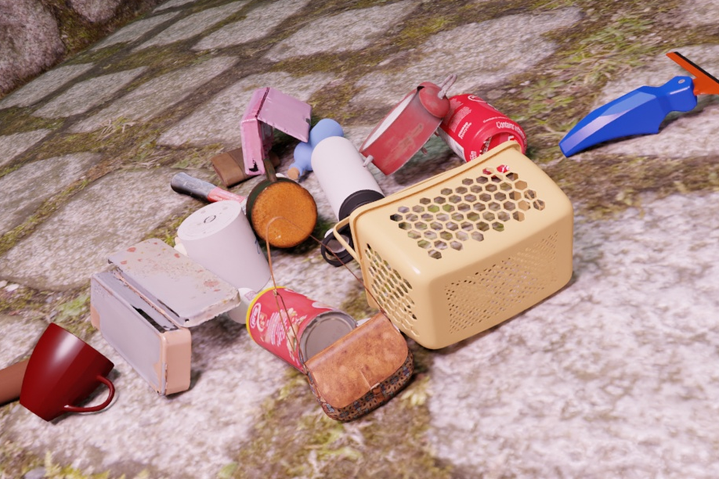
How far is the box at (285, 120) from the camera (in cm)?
114.7
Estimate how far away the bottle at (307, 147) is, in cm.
110.1
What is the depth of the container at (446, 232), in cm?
68.8
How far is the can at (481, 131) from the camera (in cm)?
91.4
